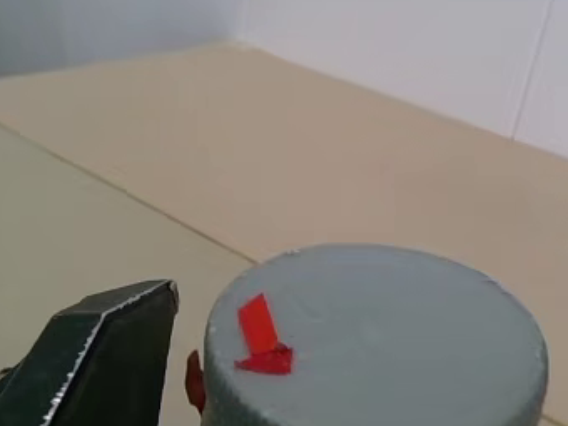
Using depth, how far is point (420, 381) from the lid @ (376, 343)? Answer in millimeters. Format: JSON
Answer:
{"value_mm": 8}
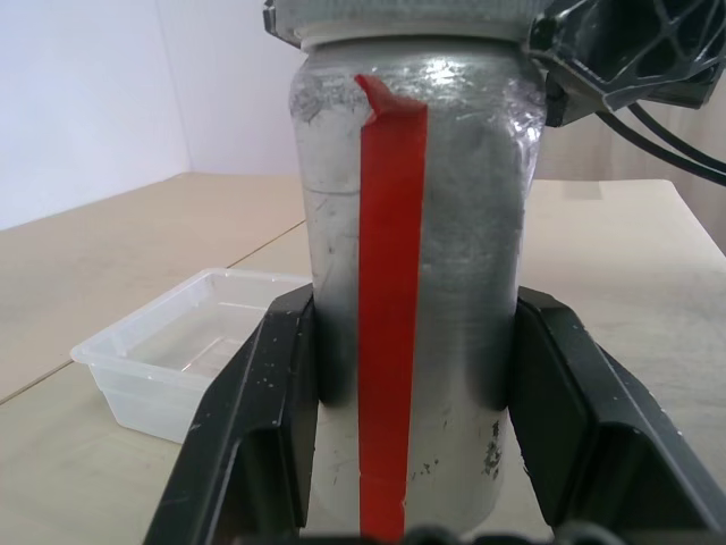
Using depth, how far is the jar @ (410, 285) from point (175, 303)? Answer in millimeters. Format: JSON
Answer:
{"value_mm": 232}
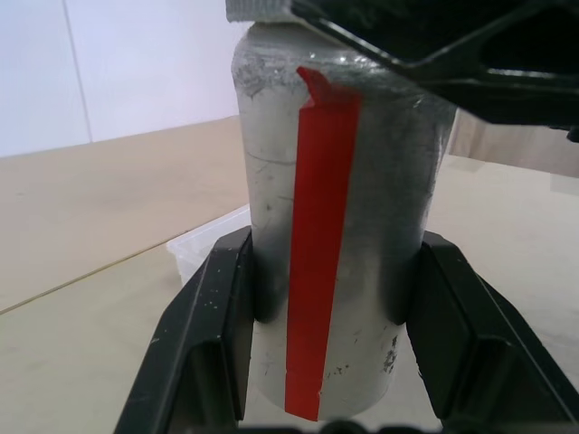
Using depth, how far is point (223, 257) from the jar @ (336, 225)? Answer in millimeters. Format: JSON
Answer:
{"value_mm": 26}
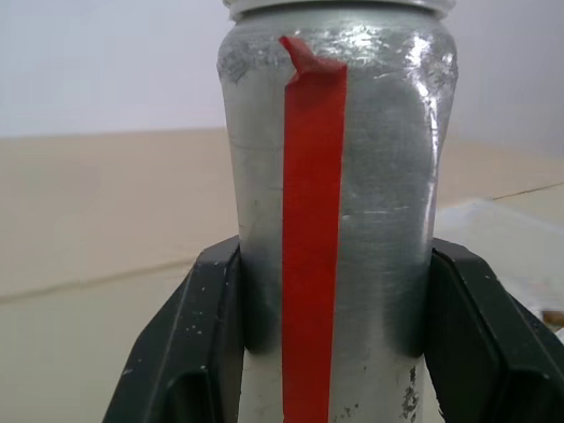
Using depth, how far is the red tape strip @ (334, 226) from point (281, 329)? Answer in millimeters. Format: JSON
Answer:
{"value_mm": 26}
